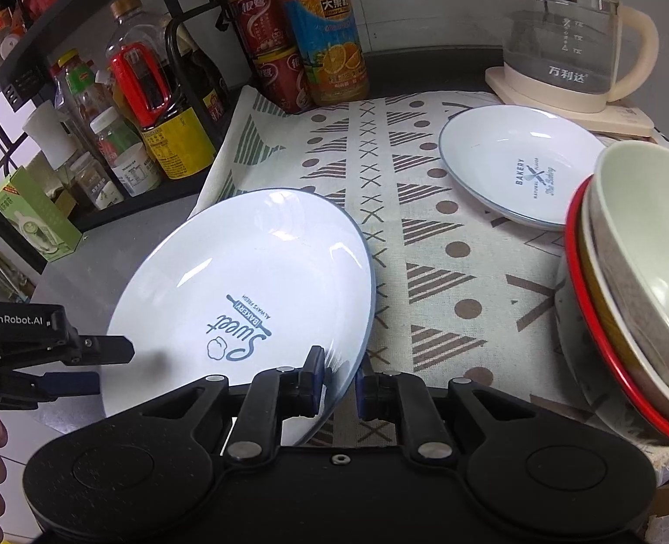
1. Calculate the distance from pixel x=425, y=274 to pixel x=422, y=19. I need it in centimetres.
Somewhere around 38.2 cm.
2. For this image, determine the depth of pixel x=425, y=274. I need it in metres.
0.208 m, roughly.
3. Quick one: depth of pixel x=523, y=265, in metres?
About 0.194 m.
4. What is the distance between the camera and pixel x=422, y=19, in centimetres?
About 33.8 cm.
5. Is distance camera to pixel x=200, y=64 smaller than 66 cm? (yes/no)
yes
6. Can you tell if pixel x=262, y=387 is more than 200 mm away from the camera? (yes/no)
no
